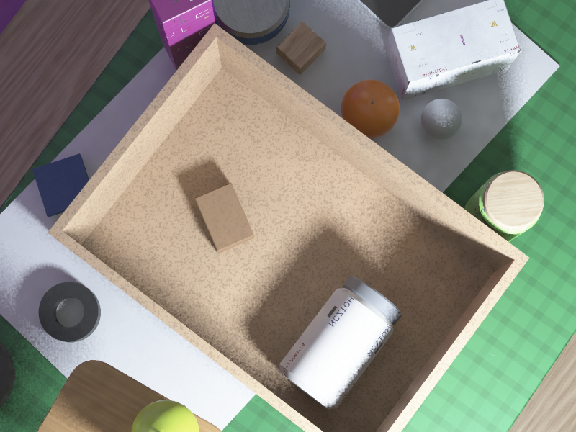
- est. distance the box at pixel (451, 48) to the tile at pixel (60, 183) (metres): 0.43
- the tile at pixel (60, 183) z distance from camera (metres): 1.33
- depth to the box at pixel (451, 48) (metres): 1.29
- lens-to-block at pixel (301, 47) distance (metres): 1.34
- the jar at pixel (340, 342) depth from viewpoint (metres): 1.25
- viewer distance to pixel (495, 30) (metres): 1.29
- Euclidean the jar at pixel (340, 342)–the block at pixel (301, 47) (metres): 0.32
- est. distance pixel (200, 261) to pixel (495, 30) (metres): 0.38
